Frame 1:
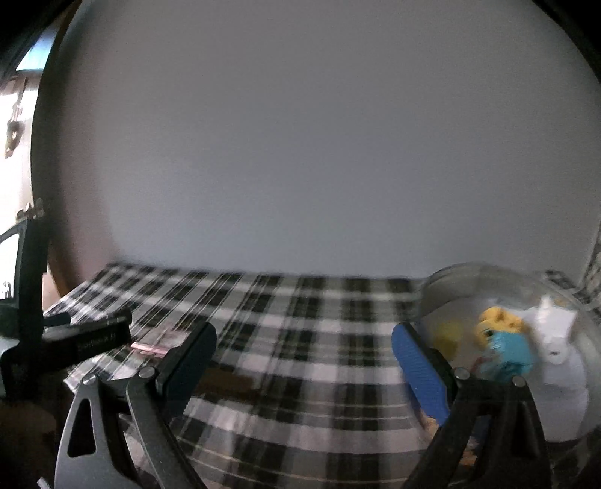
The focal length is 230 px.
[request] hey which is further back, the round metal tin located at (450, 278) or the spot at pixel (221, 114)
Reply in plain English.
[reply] It would be the spot at pixel (221, 114).
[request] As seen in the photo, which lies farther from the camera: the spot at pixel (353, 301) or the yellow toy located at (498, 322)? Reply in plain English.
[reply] The spot at pixel (353, 301) is the farther one.
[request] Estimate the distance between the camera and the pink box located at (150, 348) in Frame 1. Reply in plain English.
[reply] 20.2 cm or so.
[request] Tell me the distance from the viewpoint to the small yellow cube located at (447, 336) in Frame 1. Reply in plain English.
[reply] Roughly 16.2 cm from the viewpoint.
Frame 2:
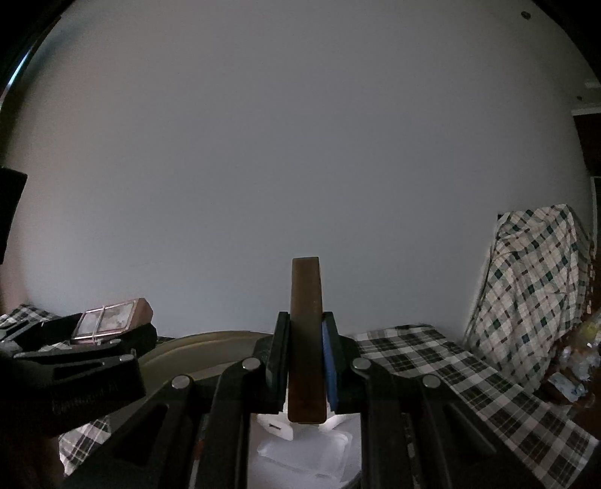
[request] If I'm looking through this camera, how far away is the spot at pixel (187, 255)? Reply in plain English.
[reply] Roughly 35.7 cm.
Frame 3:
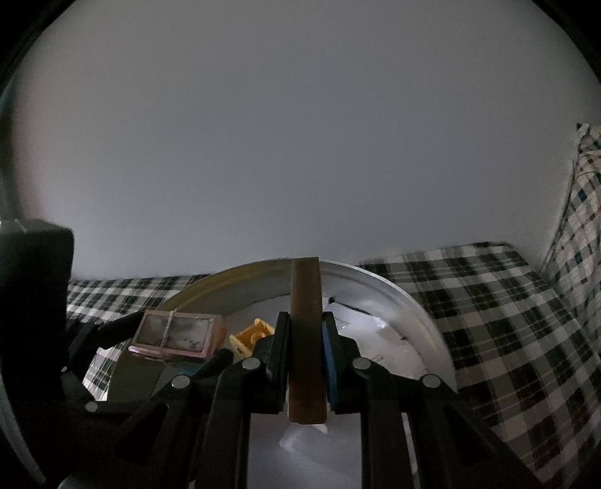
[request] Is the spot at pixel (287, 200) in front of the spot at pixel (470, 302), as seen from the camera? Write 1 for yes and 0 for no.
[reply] 0
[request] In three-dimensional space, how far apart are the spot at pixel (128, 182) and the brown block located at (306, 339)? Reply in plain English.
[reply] Looks like 38.9 cm.
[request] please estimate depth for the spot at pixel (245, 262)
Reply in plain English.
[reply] Somewhere near 35.8 cm.
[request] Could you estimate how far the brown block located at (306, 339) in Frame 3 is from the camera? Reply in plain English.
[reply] Maybe 10.8 cm.
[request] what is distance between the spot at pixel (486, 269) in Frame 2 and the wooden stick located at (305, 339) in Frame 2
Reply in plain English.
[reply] Looks like 62.2 cm.
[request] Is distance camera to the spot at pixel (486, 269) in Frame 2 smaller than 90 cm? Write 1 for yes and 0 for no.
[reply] 1
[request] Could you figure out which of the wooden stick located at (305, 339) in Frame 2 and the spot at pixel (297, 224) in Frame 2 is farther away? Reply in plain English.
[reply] The spot at pixel (297, 224) in Frame 2 sits farther back.
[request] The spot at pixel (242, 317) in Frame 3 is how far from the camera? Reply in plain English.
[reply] The camera is 25.5 cm from the spot at pixel (242, 317) in Frame 3.
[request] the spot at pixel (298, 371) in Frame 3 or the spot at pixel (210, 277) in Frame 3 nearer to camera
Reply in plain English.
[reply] The spot at pixel (298, 371) in Frame 3, it seems.
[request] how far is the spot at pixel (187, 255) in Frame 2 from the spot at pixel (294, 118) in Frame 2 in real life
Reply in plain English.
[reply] About 29.5 cm.
